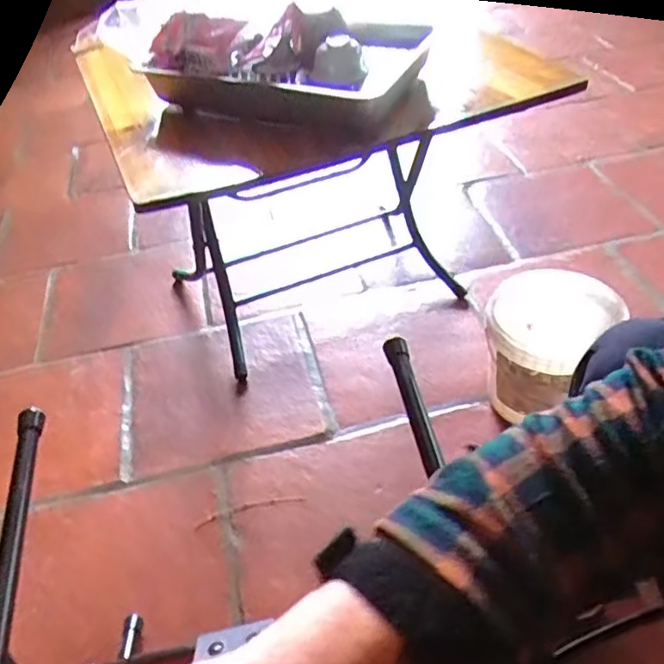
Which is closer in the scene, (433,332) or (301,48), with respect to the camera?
(301,48)

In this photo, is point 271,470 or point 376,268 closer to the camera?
point 271,470

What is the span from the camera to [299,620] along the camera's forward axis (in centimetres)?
22.3

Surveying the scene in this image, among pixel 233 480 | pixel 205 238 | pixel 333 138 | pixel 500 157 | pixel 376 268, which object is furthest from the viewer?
pixel 500 157

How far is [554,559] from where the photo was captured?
0.226m

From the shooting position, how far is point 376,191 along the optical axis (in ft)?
4.569

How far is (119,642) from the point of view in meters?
0.819

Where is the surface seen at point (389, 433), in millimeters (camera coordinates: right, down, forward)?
(95, 169, 1026)

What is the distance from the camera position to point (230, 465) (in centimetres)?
101.9

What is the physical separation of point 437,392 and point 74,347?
2.400 feet

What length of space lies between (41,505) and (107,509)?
10.4 centimetres

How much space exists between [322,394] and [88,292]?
61.1 cm

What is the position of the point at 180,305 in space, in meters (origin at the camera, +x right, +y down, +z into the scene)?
(-0.325, -0.056, 1.329)

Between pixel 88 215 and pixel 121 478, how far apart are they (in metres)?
0.980

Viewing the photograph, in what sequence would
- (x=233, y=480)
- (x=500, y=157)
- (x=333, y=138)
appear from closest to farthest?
(x=333, y=138) → (x=233, y=480) → (x=500, y=157)

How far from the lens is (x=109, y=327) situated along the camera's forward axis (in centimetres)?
129.6

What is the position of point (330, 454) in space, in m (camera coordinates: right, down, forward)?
(-0.002, 0.201, 1.019)

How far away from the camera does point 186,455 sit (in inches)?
41.03

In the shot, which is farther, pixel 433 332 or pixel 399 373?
pixel 433 332

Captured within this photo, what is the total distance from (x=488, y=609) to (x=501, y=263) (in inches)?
49.52

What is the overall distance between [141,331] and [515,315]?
0.746 meters

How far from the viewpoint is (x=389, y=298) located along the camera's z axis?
4.202 ft

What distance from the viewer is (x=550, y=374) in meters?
0.908
